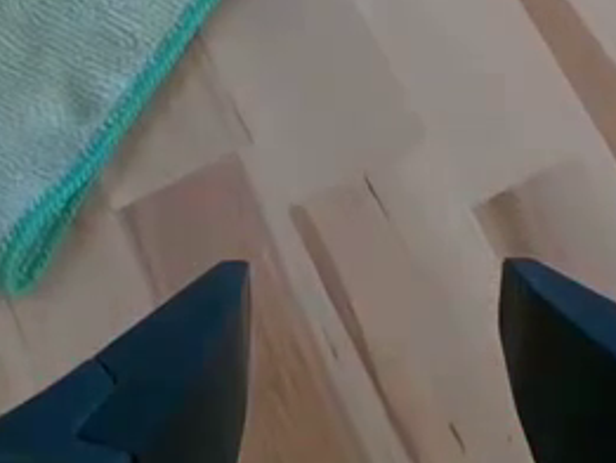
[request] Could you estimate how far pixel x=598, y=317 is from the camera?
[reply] about 8.5 centimetres
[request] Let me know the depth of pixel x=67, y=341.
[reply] about 21.3 centimetres
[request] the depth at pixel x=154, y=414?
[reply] about 6.5 centimetres
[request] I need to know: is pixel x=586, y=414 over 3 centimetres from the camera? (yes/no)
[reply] yes
